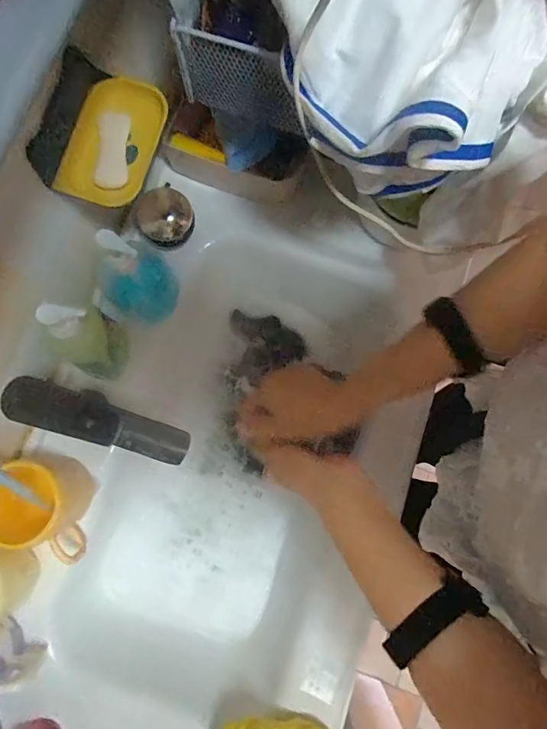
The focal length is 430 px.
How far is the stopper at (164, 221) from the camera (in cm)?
56.5
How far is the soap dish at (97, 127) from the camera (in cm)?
43.8
